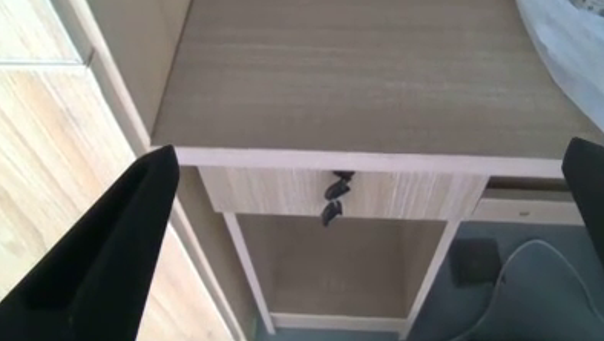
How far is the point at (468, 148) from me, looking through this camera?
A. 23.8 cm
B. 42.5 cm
B.
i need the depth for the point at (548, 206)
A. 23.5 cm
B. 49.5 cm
B.
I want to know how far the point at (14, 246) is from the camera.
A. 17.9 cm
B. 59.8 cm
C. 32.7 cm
B.
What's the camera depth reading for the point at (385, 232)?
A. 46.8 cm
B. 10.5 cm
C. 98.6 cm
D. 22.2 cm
C.
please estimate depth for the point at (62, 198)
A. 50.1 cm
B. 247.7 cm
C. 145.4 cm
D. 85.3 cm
A.
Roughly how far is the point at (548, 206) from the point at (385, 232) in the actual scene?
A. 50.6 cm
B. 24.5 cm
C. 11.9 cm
A.
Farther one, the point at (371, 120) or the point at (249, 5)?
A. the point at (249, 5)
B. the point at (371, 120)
A.
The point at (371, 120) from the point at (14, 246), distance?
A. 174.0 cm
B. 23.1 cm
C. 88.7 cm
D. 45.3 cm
D.
